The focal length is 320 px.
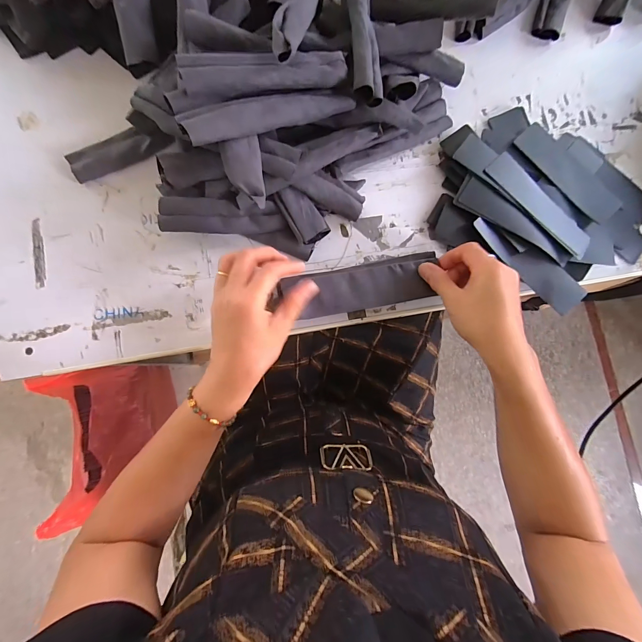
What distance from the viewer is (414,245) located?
0.401 meters

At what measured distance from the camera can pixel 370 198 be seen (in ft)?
1.324

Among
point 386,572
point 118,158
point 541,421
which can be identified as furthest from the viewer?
point 118,158

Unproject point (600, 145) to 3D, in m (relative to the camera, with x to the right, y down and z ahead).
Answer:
(0.378, -0.238, 0.439)

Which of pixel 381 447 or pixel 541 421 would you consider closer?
pixel 541 421

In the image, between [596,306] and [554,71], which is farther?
[596,306]

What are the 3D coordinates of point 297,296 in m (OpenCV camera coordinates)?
(-0.023, -0.024, 0.320)

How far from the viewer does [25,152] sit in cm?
37.6

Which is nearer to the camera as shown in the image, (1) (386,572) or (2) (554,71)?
(1) (386,572)

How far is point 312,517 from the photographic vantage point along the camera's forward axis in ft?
0.778

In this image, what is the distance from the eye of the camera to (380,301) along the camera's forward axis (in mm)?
366

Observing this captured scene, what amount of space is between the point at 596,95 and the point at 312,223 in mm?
442

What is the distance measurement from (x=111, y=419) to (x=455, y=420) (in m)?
1.055

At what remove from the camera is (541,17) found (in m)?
0.441

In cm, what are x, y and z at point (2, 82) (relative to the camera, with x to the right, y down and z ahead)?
(-37.8, -28.2, 38.5)

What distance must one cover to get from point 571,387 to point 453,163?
47.87 inches

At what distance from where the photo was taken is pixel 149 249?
377 mm

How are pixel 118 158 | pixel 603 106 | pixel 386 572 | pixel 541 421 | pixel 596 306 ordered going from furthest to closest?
pixel 596 306 > pixel 603 106 > pixel 118 158 > pixel 541 421 > pixel 386 572

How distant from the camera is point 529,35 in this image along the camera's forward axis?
445 millimetres

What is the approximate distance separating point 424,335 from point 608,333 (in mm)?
1180

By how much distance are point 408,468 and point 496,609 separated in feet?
0.627

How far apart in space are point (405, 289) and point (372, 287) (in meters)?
0.040

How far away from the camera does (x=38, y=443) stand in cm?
104.3
